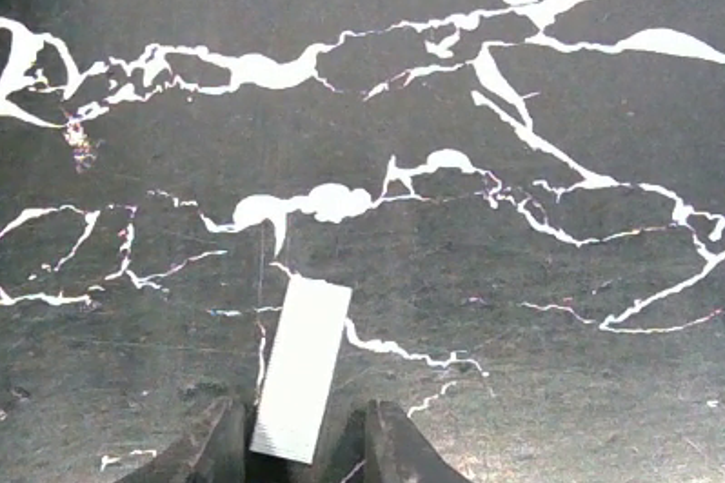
How broad is the short silvery-grey staple strip in m?
0.013 metres

How far does the camera sit from the short silvery-grey staple strip?
1) 0.091 metres
2) 0.157 metres
2)

What's your best estimate of how long the short silvery-grey staple strip is?
1) 0.036 metres
2) 0.013 metres
3) 0.008 metres
4) 0.021 metres
1)

